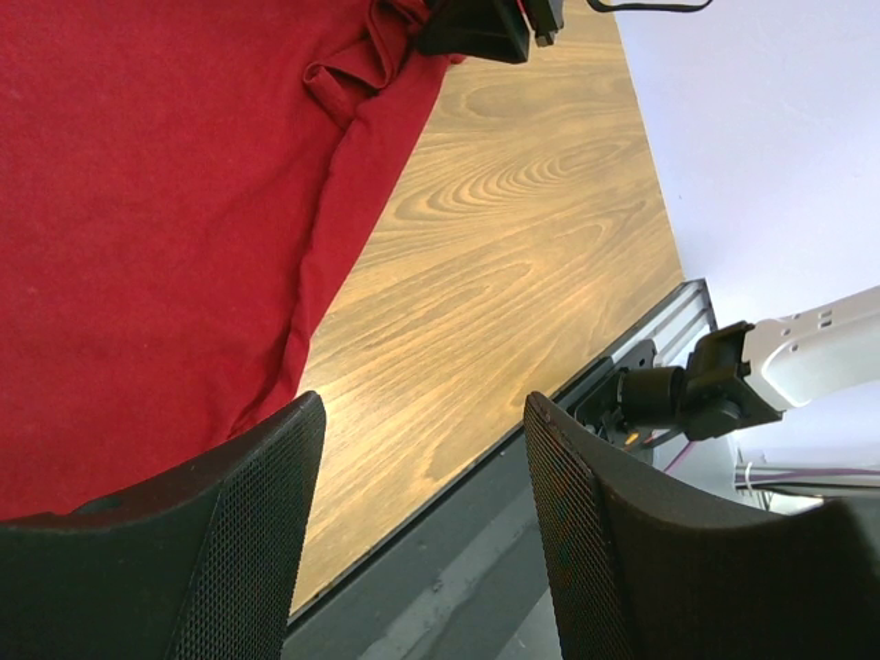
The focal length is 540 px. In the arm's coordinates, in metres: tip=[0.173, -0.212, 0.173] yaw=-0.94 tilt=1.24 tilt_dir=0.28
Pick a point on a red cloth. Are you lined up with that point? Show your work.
Red cloth: pixel (206, 151)
Spot straight below the gripper: (201, 424)
Error right in the picture ≈ -0.012 m
Error up in the picture ≈ 0.138 m
Picture right, in the arm's axes = (cos(yaw), sin(yaw)) = (cos(-0.94), sin(-0.94)) = (0.590, -0.808)
Picture up, in the arm's axes = (-sin(yaw), cos(yaw)) = (0.808, 0.590)
Move = error right × picture right + error up × picture up = -0.012 × (0.590, -0.808) + 0.138 × (0.808, 0.590) = (0.104, 0.091) m
New position = tip + move = (0.173, -0.212) + (0.104, 0.091) = (0.277, -0.121) m
Length of the move = √(0.104² + 0.091²) = 0.138 m
Lined up (within 0.02 m)? 0.138 ≥ 0.02, so no
